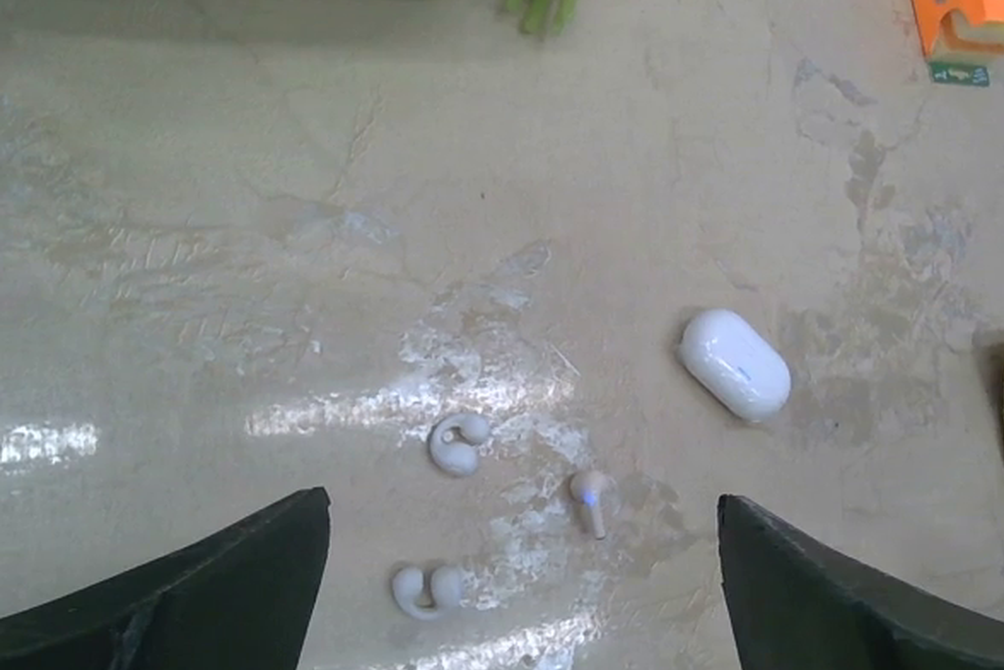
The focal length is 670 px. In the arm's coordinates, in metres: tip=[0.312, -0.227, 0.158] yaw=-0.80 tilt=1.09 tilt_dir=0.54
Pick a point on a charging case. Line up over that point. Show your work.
Charging case: at (736, 364)
Where the gripper would land: (395, 519)
Error right in the picture ≈ 0.162 m
Error up in the picture ≈ 0.077 m
Picture right, in the arm's axes = (cos(yaw), sin(yaw)) = (cos(-0.80), sin(-0.80)) = (0.697, -0.717)
Picture up, in the arm's axes = (-sin(yaw), cos(yaw)) = (0.717, 0.697)
Move = error right × picture right + error up × picture up = 0.162 × (0.697, -0.717) + 0.077 × (0.717, 0.697) = (0.168, -0.062) m
New position = tip + move = (0.312, -0.227) + (0.168, -0.062) = (0.480, -0.289) m
Distance to move = √(0.168² + (-0.062)²) = 0.179 m
Lined up before the move (within 0.02 m)? 0.179 ≥ 0.02, so no
